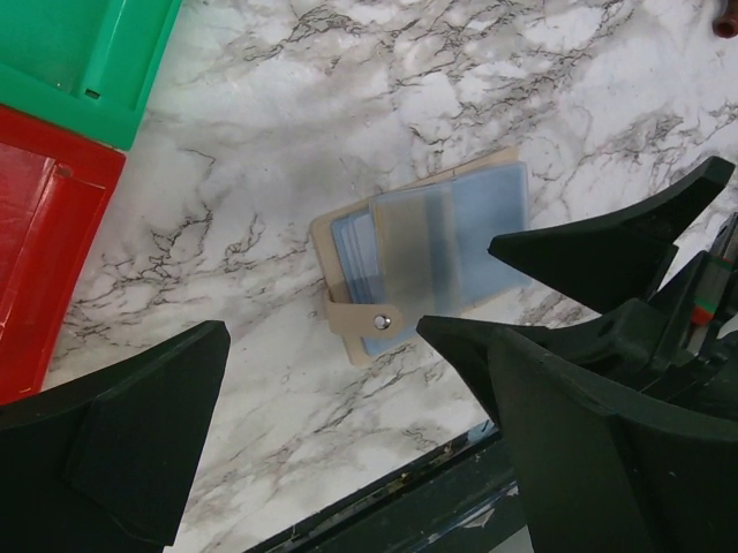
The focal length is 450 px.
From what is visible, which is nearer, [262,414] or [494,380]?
[494,380]

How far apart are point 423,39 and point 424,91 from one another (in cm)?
2.8

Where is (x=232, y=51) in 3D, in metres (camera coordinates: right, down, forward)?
(-0.068, -0.112, 0.217)

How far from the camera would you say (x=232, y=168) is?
0.231 metres

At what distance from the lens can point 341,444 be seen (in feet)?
1.035

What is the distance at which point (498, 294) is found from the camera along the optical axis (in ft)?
1.136

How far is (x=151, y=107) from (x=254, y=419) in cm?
18.2

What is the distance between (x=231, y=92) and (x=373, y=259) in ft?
0.393

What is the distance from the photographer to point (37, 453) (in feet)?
0.217

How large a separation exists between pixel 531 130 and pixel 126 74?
0.842 feet

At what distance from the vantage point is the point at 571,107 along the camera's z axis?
331 mm

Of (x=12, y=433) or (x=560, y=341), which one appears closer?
(x=12, y=433)

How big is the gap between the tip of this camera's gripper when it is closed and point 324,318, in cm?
13.4

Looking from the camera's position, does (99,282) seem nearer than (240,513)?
Yes

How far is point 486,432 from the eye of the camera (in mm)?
395

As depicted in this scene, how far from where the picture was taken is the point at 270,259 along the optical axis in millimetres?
254

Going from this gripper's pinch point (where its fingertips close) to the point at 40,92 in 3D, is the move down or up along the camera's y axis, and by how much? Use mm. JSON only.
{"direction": "up", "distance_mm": 77}

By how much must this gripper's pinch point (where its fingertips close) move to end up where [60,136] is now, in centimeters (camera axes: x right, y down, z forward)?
(-9.8, -6.7, 0.0)

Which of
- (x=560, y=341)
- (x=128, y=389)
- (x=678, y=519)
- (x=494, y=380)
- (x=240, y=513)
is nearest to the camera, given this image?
(x=678, y=519)

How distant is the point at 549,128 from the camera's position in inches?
12.84

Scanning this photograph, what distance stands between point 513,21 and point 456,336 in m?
0.213

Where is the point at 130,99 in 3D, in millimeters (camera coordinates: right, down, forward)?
(-92, -70, 171)

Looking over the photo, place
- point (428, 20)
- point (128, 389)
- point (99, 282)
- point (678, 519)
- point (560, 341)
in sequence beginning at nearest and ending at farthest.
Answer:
1. point (678, 519)
2. point (128, 389)
3. point (560, 341)
4. point (99, 282)
5. point (428, 20)

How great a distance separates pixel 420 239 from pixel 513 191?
7.2cm

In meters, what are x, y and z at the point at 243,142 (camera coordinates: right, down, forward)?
(-0.066, -0.072, 0.231)

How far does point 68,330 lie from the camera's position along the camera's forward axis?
21.6 centimetres

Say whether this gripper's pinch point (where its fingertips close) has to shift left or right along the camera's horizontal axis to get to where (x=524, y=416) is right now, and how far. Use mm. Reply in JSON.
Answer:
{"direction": "right", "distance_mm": 45}
